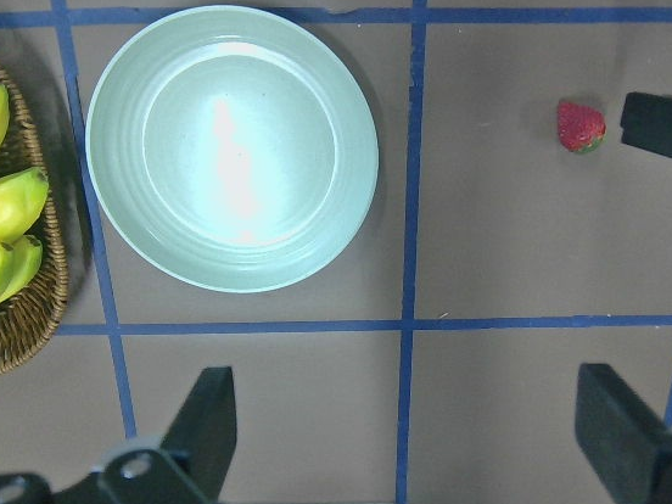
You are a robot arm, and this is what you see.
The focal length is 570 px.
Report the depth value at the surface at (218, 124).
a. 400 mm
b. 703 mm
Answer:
a.
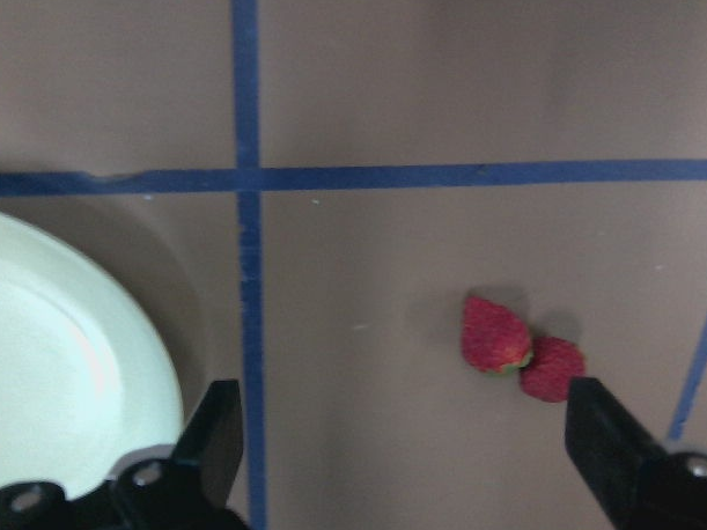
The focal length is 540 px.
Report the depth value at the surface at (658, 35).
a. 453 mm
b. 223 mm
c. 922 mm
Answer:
b.
